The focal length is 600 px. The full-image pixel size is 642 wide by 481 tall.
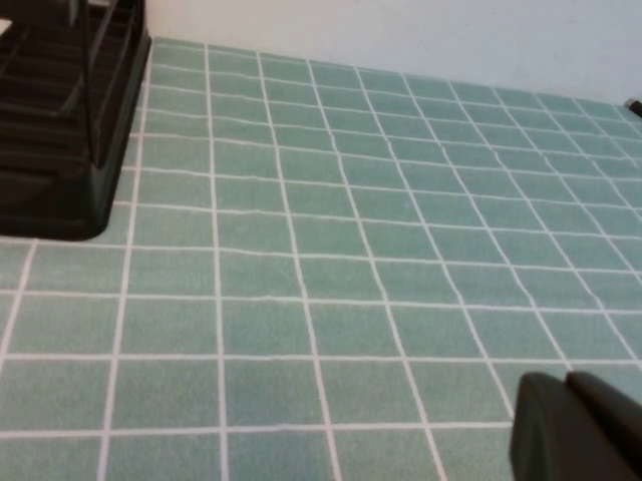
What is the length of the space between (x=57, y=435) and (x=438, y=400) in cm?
17.9

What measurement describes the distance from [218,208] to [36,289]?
119mm

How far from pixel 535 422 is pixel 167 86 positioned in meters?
0.44

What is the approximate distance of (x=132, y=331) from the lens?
0.30 metres

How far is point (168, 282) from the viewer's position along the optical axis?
0.33m

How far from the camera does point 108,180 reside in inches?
14.23

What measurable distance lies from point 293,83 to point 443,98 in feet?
0.48

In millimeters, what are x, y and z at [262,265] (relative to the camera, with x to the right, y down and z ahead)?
(-30, 10, 356)

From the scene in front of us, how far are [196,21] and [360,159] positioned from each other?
0.673 ft

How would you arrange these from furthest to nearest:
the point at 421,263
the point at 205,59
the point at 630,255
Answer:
1. the point at 205,59
2. the point at 630,255
3. the point at 421,263

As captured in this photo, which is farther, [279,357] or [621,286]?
[621,286]

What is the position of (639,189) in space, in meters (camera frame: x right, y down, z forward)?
(0.279, -0.050, 0.524)

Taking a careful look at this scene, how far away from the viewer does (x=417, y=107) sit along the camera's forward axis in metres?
0.55

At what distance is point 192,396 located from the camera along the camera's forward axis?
282 millimetres

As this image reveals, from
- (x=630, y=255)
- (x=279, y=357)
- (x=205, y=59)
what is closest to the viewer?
(x=279, y=357)

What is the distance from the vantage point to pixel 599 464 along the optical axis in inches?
3.18

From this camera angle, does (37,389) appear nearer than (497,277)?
Yes

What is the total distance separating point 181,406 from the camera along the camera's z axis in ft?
0.91

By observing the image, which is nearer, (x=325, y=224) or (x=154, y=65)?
(x=325, y=224)

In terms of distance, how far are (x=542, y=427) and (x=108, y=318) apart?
251mm

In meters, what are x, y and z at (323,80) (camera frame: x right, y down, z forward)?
(0.009, -0.150, 0.545)

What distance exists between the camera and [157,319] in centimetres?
31.0

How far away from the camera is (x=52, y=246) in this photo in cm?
33.1
